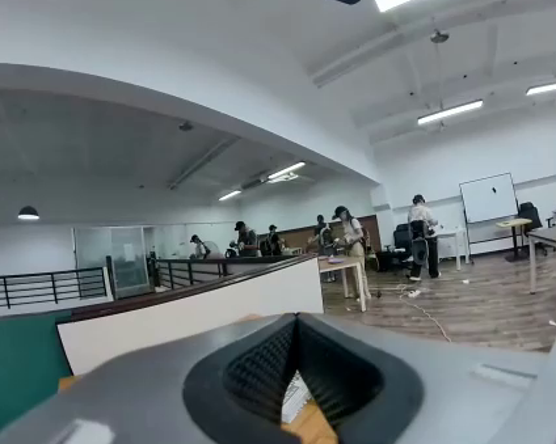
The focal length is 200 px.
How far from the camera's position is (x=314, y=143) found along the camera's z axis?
86.72 inches

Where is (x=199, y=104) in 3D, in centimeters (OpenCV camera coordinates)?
(-52.7, -76.9, 116.3)

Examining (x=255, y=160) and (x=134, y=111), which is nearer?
(x=134, y=111)

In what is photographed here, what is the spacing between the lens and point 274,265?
139.4 cm

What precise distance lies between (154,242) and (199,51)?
446.5cm

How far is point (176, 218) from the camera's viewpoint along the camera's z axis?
4937 millimetres

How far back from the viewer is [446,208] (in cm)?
353.8

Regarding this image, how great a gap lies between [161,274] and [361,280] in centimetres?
447.7

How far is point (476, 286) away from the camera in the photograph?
2047 millimetres

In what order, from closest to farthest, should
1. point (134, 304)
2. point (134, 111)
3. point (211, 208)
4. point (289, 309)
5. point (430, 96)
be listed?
point (134, 304), point (289, 309), point (134, 111), point (430, 96), point (211, 208)

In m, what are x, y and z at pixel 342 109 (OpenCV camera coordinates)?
(1.162, -2.106, 3.236)

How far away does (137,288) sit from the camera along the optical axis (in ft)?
13.919

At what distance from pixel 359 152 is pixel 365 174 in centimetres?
45.6

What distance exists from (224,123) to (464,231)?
4850 millimetres

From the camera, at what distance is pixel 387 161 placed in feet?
14.093

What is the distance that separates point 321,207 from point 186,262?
3.357 meters

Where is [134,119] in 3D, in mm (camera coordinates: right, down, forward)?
(-2185, -1509, 2483)

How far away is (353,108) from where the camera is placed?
11.124ft

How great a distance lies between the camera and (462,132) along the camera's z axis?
3137 millimetres

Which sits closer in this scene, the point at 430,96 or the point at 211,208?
the point at 430,96

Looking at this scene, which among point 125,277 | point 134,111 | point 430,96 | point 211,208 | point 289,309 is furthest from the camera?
point 211,208

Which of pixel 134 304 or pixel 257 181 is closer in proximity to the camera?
pixel 134 304

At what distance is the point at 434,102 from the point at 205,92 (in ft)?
13.448
